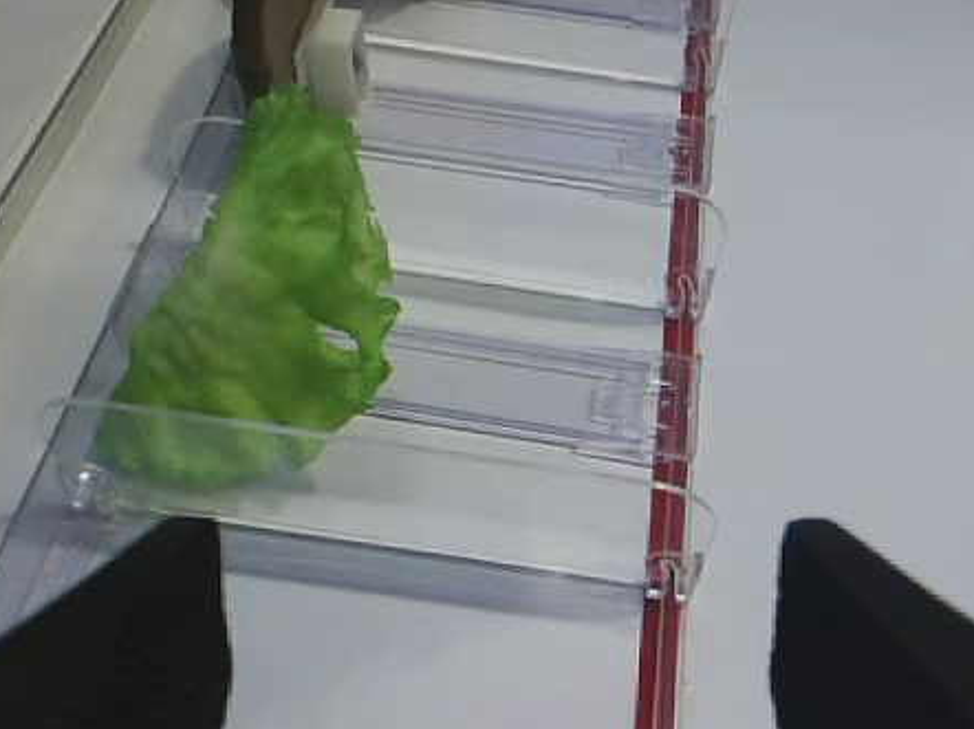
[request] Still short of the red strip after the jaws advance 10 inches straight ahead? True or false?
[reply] False.
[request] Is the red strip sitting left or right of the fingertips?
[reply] Right.
